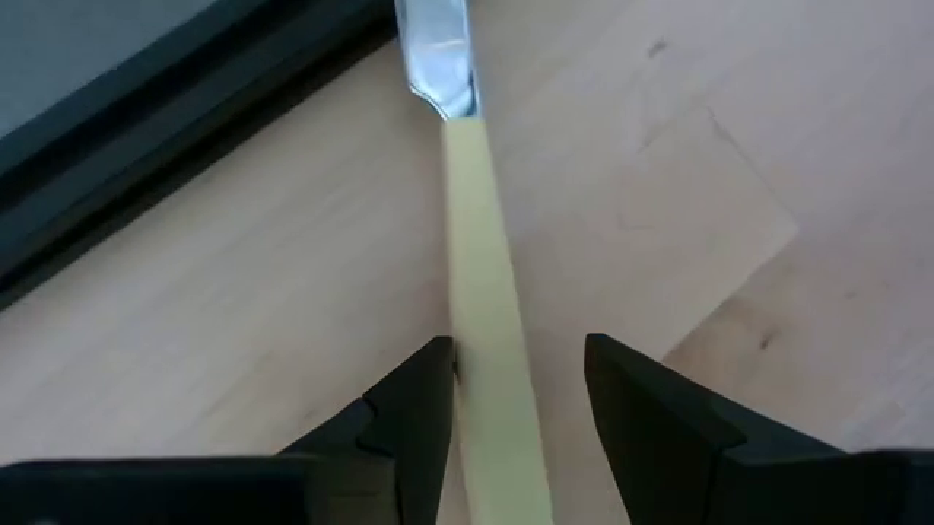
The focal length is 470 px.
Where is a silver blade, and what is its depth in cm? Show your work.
Location: (440, 60)
Opposite edges: (404, 61), (472, 53)
Size in pixels = sqrt((472 - 404)**2 + (61 - 53)**2) = 68 px
Physical size ~ 1.7 cm
Distance = focal length * physical size / size in pixels = 470 * 1.7 / 68 = 11.8 cm
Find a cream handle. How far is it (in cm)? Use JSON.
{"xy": [489, 293], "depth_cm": 11.3}
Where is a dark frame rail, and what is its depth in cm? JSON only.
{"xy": [162, 162], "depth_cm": 10.9}
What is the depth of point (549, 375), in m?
0.122
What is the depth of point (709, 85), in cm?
13.3
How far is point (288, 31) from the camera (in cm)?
11.2
